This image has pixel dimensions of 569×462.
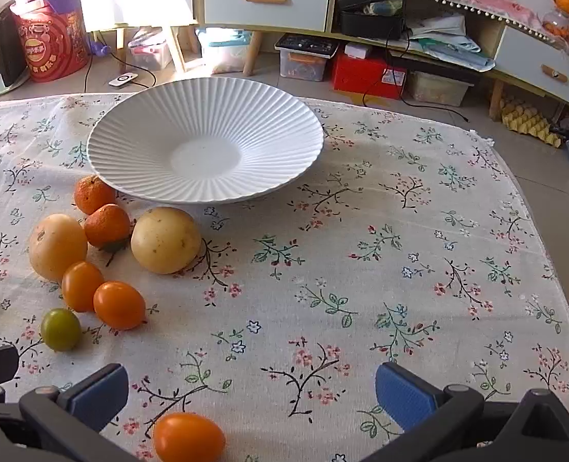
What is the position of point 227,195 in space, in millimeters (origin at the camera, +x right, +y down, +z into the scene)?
(-41, -26, 273)

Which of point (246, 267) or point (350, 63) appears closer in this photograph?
point (246, 267)

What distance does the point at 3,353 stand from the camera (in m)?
0.140

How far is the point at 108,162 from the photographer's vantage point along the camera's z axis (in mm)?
294

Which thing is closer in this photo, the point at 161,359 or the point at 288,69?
the point at 161,359

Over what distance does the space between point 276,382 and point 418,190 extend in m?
0.238

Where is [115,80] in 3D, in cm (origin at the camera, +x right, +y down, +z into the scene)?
(-54.9, -52.4, 112.3)

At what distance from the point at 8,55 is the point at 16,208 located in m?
1.209

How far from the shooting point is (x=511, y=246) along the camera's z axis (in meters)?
0.327

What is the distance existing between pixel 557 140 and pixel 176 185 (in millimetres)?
1493

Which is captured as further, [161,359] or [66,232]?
[66,232]

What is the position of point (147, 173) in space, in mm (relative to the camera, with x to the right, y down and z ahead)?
(-115, -51, 309)

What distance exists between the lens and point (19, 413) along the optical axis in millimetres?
65

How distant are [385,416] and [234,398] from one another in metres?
0.094

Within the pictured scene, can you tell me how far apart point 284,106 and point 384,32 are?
833 mm

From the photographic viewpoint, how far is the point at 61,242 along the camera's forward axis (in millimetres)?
240

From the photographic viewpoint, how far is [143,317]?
23.2cm

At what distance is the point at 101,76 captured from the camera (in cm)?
114.8

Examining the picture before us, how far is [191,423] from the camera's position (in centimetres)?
17.3

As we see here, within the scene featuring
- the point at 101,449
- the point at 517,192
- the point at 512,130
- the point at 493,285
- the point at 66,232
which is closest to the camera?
the point at 101,449

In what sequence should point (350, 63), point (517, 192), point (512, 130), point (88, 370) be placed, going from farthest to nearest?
point (512, 130)
point (350, 63)
point (517, 192)
point (88, 370)

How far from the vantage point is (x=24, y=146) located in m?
0.370

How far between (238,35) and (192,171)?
3.168 feet
